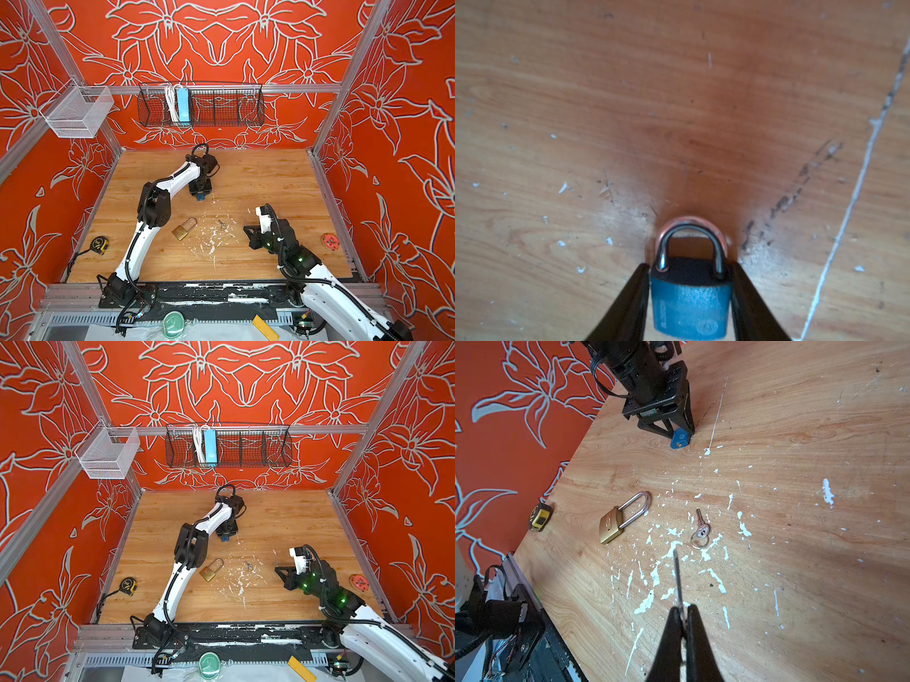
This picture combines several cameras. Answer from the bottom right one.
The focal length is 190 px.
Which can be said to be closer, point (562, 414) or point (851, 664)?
point (851, 664)

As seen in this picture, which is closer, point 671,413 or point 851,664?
point 851,664

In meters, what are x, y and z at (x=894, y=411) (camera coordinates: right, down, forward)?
(0.214, -0.094, 0.188)

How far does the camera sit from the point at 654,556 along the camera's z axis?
0.285 meters

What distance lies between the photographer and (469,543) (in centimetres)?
55.7

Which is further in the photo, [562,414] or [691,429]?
[562,414]

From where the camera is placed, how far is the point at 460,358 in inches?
19.23

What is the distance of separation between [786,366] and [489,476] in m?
0.785

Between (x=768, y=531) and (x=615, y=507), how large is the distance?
273mm

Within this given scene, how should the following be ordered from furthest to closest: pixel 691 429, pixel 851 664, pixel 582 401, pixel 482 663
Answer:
1. pixel 582 401
2. pixel 482 663
3. pixel 691 429
4. pixel 851 664

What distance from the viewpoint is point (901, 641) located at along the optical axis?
13.3 cm

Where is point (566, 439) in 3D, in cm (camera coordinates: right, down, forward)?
(-42.0, -24.5, 69.1)

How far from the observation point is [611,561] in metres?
0.332

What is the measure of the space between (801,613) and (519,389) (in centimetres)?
84.6

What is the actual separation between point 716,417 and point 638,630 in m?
0.330

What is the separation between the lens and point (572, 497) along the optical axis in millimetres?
526

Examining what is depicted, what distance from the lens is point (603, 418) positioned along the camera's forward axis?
2.150 feet

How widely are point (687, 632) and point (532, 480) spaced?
2.504ft

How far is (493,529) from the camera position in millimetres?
588

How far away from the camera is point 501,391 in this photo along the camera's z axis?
552mm

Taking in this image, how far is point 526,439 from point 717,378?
615 mm

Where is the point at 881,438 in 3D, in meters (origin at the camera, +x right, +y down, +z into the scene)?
(0.197, -0.068, 0.185)

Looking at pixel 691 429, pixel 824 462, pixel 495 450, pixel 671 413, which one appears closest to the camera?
pixel 824 462
